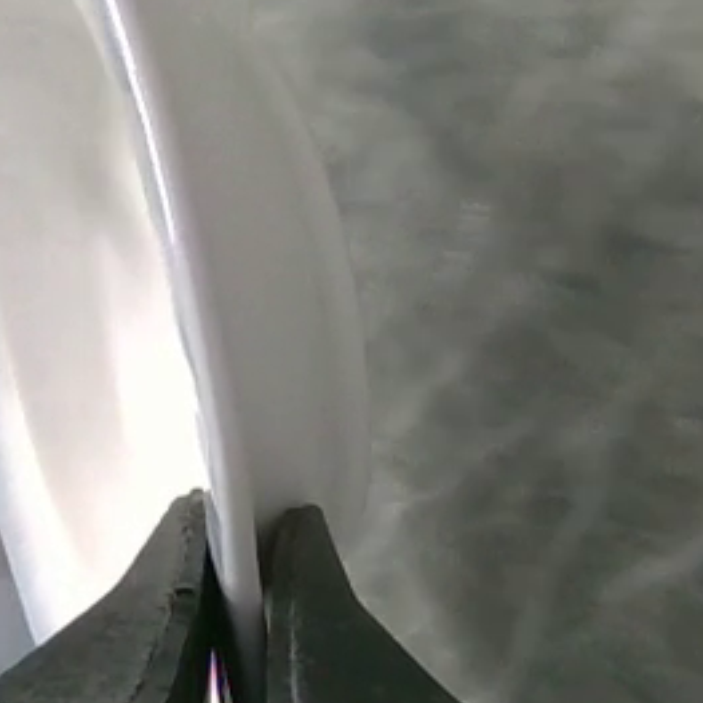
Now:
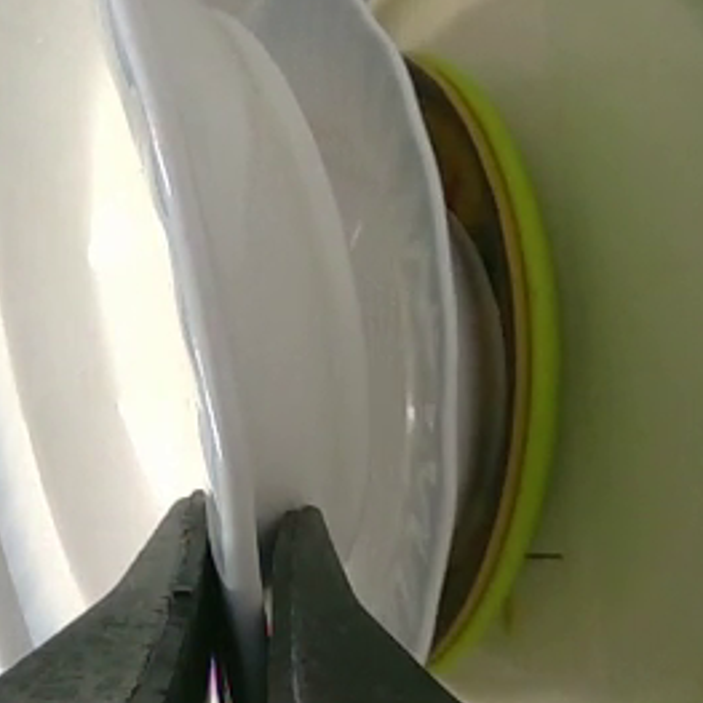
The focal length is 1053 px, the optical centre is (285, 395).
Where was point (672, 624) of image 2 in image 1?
out of view
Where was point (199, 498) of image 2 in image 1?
moved
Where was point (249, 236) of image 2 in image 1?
moved
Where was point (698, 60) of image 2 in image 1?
out of view
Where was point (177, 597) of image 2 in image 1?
on the gripper
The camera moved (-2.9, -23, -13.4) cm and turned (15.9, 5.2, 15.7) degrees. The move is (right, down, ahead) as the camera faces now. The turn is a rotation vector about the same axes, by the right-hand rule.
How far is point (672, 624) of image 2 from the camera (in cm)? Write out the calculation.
In image 1: out of view, so can't triangulate
Estimated depth ≈ 18.6 cm
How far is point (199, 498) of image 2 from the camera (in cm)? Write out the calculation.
In image 1: it moved, so can't triangulate
Estimated depth ≈ 14.6 cm
